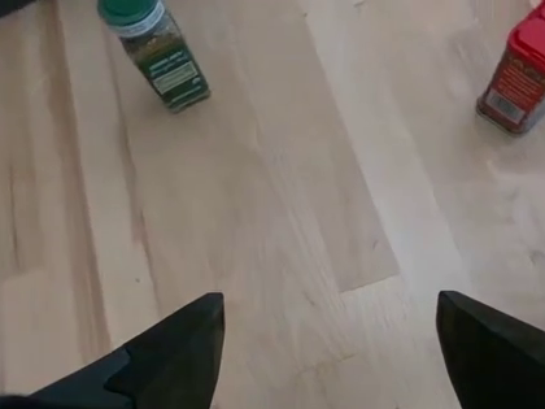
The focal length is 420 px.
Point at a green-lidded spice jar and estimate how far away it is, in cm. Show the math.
Pixel: (139, 20)
Edges: (133, 62), (179, 30)
Span in the image = sqrt((179 - 133)^2 + (62 - 30)^2) = 56 px
True span ≈ 4.1 cm
Distance = focal length * true span / span in the image = 420 * 4.1 / 56 = 30.7 cm
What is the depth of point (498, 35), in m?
0.357
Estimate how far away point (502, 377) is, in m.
0.077
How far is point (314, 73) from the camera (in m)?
0.373
